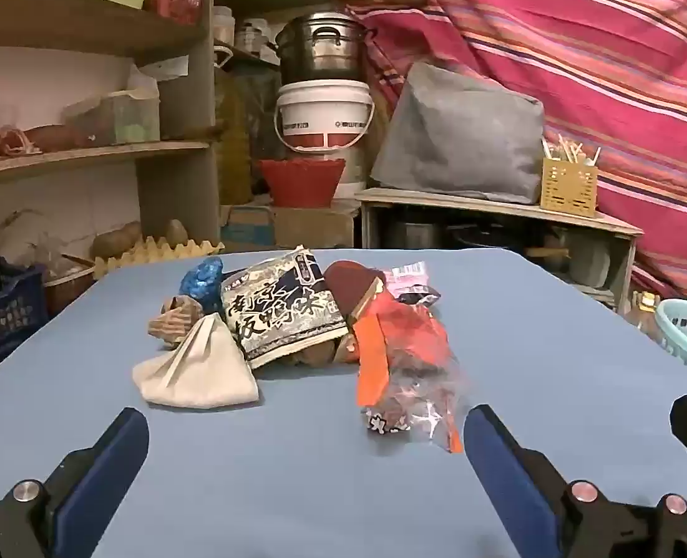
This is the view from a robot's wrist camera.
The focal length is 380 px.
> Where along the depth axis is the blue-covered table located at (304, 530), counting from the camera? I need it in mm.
around 160 mm
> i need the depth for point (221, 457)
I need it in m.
around 0.206 m
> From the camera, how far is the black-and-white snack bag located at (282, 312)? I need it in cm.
around 30.5 cm
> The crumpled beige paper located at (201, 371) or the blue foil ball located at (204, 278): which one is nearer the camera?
the crumpled beige paper
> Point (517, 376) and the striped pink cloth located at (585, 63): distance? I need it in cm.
around 127.9 cm
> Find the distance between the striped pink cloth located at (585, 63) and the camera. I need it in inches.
around 38.3 in
